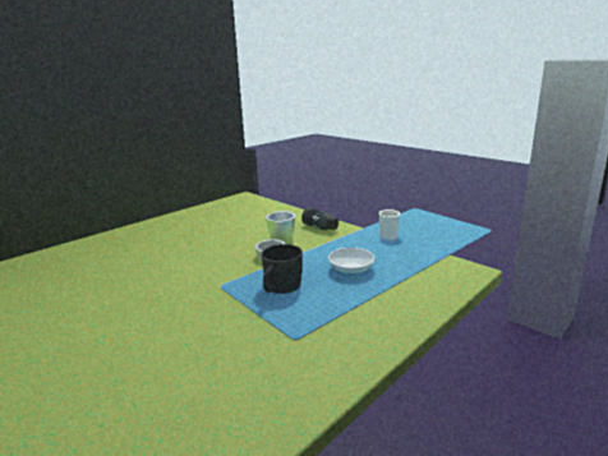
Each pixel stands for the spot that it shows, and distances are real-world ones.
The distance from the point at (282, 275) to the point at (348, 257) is 17.4 cm.
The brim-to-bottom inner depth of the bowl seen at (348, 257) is 2.3 cm.
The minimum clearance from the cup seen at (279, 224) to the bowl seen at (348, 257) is 14.3 cm.
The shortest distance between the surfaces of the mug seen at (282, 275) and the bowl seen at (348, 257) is 5.9 cm.
